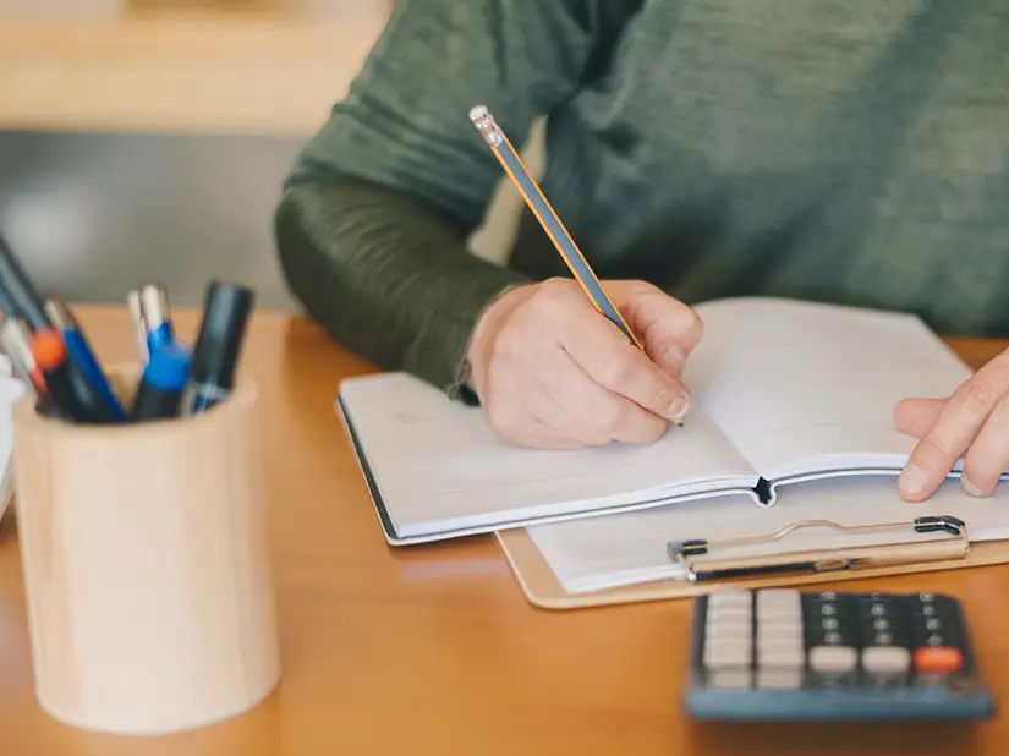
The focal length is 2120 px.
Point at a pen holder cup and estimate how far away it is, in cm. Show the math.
Position in the image: (147, 567)
Opposite edges: (130, 373), (162, 732)
Span in the image = √((162 − 130)² + (732 − 373)²) = 360 px
Real span ≈ 11.3 cm
Depth = focal length × real span ÷ span in the image = 2120 × 11.3 ÷ 360 = 66.5 cm
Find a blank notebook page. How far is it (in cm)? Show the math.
Position in the image: (504, 472)
Opposite edges: (360, 441), (750, 478)
Span in the image = √((750 − 360)² + (478 − 441)²) = 392 px
Real span ≈ 16.0 cm
Depth = focal length × real span ÷ span in the image = 2120 × 16.0 ÷ 392 = 86.5 cm
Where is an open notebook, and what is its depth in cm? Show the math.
Position in the image: (720, 448)
Opposite edges: (368, 483), (968, 368)
Span in the image = √((968 − 368)² + (483 − 368)²) = 611 px
Real span ≈ 25.6 cm
Depth = focal length × real span ÷ span in the image = 2120 × 25.6 ÷ 611 = 88.8 cm
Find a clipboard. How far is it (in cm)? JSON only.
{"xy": [787, 560], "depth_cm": 78.3}
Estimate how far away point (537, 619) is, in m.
0.762
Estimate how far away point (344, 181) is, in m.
1.101
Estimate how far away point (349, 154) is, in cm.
110.1
